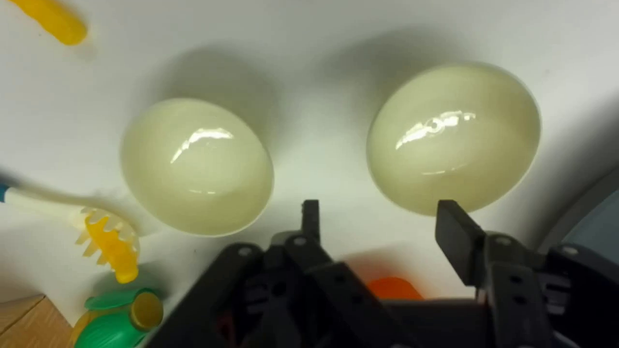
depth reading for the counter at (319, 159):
222 mm
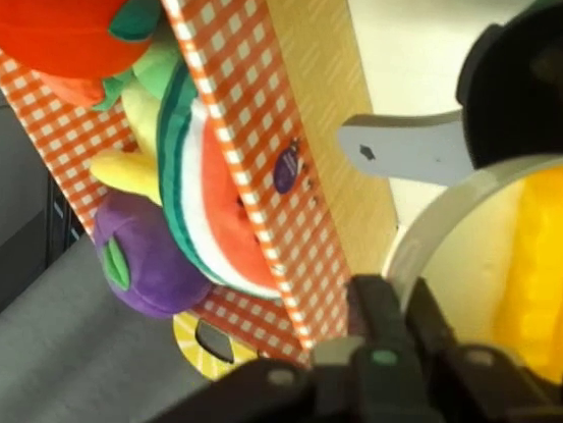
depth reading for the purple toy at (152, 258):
402 mm
